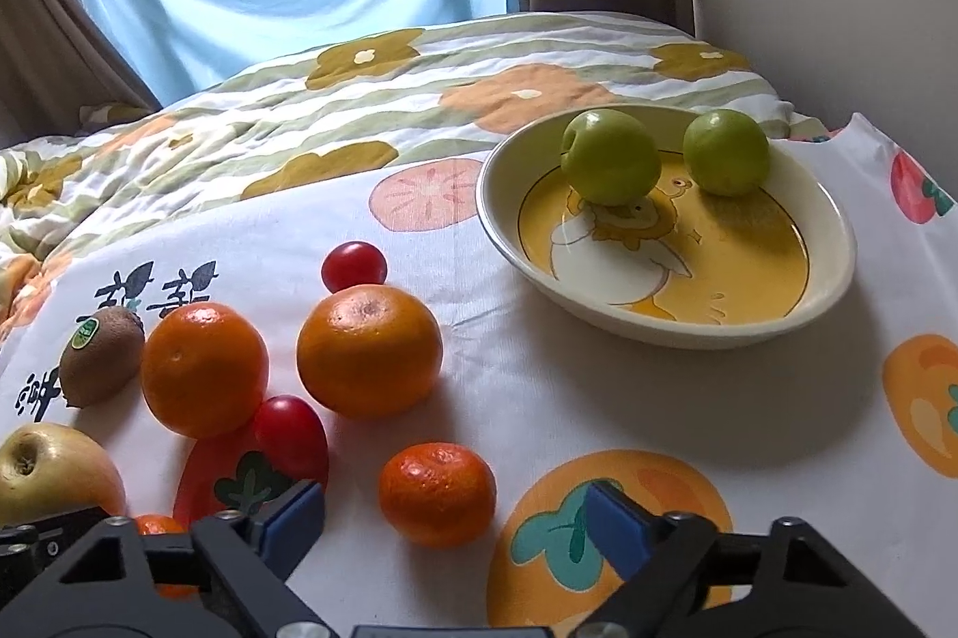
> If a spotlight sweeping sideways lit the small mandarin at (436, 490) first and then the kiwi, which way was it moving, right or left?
left
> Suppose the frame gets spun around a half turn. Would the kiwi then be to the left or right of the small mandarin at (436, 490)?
right
